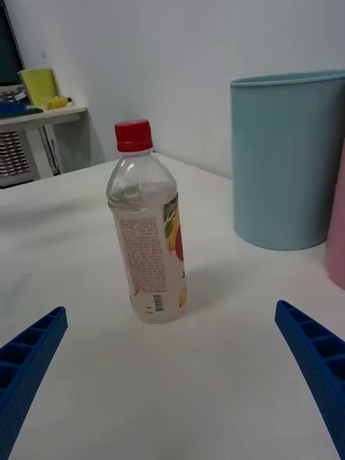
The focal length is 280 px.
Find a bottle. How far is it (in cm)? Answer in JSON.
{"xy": [144, 203], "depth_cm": 24.4}
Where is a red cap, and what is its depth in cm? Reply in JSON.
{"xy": [132, 134], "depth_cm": 23.1}
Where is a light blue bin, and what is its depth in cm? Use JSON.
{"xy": [287, 147], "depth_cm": 33.2}
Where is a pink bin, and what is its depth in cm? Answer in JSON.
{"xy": [334, 261], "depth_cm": 33.6}
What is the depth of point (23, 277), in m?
0.417
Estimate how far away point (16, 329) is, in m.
0.327
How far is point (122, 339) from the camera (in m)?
0.300
